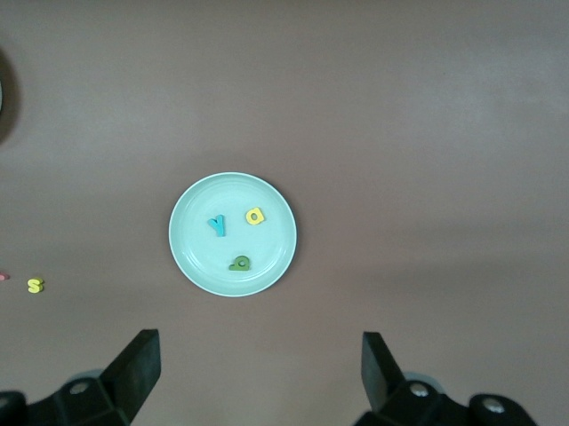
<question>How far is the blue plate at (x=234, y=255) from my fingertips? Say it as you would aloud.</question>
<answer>Forty centimetres.</answer>
